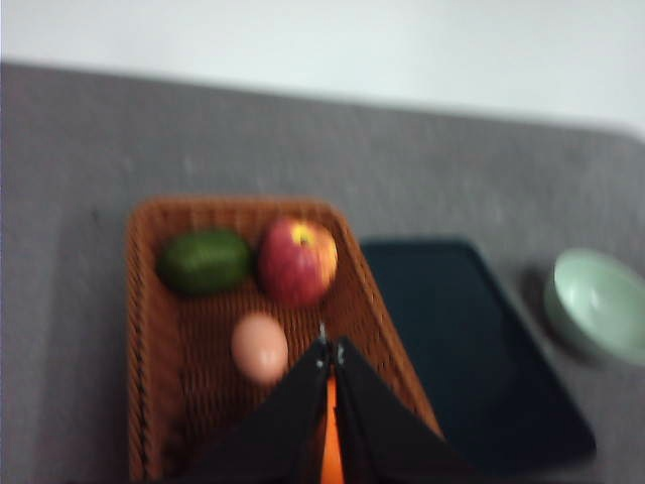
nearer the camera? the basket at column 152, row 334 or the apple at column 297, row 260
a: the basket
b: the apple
a: the basket
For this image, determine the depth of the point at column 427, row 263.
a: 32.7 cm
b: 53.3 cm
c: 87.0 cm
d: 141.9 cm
b: 53.3 cm
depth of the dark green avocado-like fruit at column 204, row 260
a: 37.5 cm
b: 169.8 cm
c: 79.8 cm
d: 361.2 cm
a: 37.5 cm
